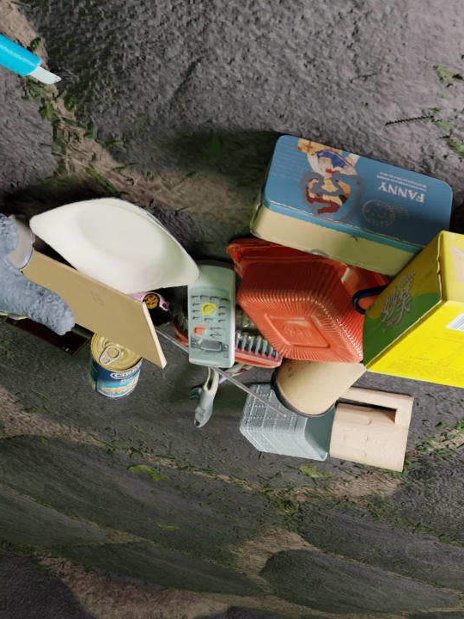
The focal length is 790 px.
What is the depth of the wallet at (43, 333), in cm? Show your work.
Edge pixels: (6, 316), (76, 352)
Actual span ≈ 11.5 cm
Apparent span = sqrt((76 - 6)^2 + (352 - 316)^2) = 79 px
Depth = focal length * actual span / apparent span = 790 * 11.5 / 79 = 115.0 cm
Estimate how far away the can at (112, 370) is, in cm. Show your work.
Edge pixels: (106, 338), (106, 397)
Actual span ≈ 8.5 cm
Apparent span = 397 - 338 = 59 px
Depth = focal length * actual span / apparent span = 790 * 8.5 / 59 = 113.8 cm
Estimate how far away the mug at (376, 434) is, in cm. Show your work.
Edge pixels: (377, 390), (364, 464)
Actual span ≈ 10.7 cm
Apparent span = sqrt((377 - 364)^2 + (464 - 390)^2) = 75 px
Depth = focal length * actual span / apparent span = 790 * 10.7 / 75 = 112.7 cm
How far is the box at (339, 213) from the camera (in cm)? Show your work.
Edge pixels: (266, 175), (449, 228)
Actual span ≈ 17.2 cm
Apparent span = sqrt((449 - 266)^2 + (228 - 175)^2) = 191 px
Depth = focal length * actual span / apparent span = 790 * 17.2 / 191 = 71.1 cm
